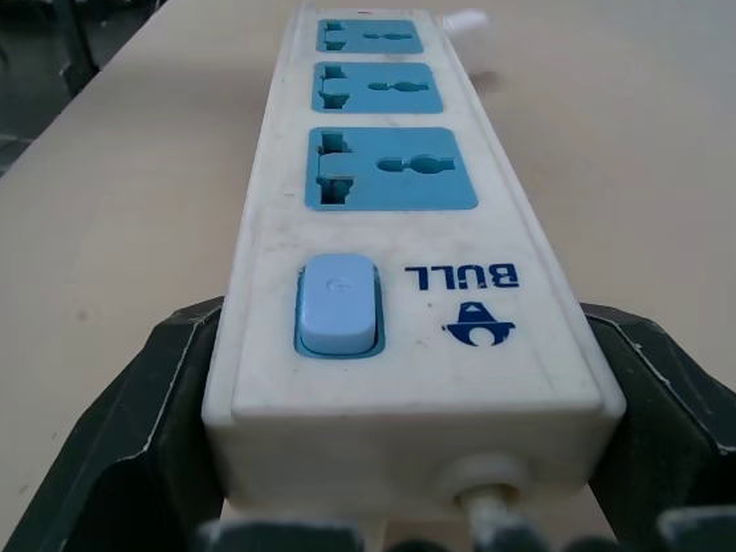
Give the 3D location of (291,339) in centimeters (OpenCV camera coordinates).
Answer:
(-1.0, 0.8, 7.0)

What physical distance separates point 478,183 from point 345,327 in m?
0.05

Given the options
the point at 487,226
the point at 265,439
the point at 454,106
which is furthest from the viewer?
the point at 454,106

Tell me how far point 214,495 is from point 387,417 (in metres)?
0.03

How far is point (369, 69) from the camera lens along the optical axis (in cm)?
14.2

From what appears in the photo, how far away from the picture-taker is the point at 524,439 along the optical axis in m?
0.07

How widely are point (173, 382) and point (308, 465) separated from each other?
20 mm

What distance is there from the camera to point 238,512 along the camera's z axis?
0.240 ft

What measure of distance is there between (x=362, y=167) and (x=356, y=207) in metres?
0.01

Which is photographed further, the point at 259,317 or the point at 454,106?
the point at 454,106

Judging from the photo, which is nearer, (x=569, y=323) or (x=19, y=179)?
(x=569, y=323)

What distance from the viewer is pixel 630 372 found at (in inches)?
2.71

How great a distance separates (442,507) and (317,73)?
111mm

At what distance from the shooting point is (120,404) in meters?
0.06

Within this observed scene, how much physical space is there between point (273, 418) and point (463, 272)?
36mm

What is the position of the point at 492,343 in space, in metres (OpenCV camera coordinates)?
(0.017, 0.009, 0.071)

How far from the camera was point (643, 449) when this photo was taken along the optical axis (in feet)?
0.22

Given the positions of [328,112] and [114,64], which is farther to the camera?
[114,64]

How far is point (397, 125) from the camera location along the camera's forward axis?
0.387 feet

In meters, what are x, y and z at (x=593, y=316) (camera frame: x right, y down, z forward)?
(0.034, 0.006, 0.079)

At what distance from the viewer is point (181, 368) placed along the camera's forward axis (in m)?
0.07

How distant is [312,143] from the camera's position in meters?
0.11

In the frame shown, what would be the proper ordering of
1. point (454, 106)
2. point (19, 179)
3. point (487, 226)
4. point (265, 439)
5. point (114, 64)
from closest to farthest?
point (265, 439), point (487, 226), point (454, 106), point (19, 179), point (114, 64)
